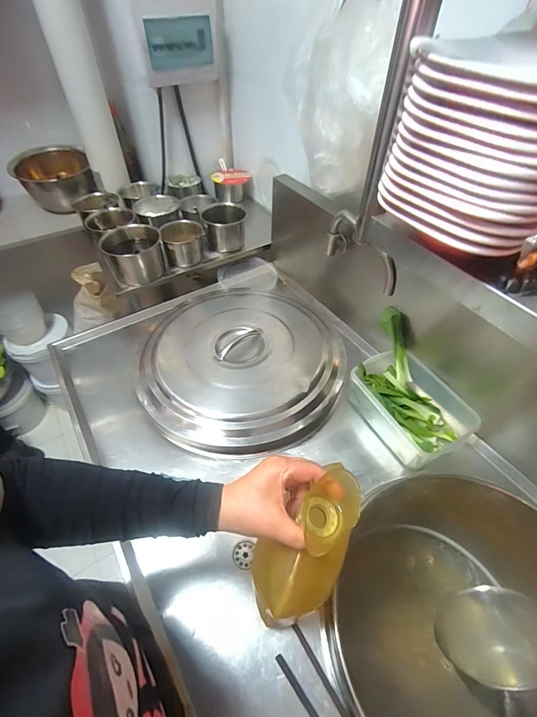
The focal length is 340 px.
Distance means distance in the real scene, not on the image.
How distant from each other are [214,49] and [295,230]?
625mm

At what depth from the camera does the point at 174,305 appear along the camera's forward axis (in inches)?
35.48

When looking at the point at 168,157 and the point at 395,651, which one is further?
the point at 168,157

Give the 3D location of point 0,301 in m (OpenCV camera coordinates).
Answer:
(-0.970, -0.208, 1.246)

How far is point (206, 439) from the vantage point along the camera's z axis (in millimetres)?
640

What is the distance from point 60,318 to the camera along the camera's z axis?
4.372 ft

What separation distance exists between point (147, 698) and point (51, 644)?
138 mm

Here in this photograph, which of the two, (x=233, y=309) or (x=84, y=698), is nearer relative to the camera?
(x=84, y=698)

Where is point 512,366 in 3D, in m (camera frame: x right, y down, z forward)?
(0.513, 0.016, 0.724)

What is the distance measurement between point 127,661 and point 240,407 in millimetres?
418

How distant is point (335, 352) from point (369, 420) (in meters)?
0.167

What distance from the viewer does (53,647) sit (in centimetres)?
20.2

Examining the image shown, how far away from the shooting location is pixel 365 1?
0.580 metres

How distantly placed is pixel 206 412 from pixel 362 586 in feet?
1.646

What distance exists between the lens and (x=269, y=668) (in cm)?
46.0

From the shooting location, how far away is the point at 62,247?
116.8cm

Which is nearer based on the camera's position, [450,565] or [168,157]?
[450,565]

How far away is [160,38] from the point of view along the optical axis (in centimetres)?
82.8

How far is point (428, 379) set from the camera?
0.757m

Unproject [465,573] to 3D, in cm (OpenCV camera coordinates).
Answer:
(41.7, 45.6, 72.8)

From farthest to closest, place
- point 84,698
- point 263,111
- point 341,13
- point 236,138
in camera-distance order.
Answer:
1. point 236,138
2. point 263,111
3. point 341,13
4. point 84,698

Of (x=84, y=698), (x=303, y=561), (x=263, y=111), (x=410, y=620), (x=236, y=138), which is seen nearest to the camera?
(x=84, y=698)

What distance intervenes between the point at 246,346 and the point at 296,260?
0.390 metres
